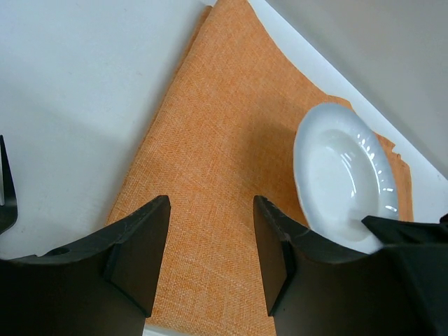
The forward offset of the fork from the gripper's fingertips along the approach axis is 0.008 metres.
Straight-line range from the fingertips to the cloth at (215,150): 0.129 metres.
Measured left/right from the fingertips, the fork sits 0.131 metres to the left.
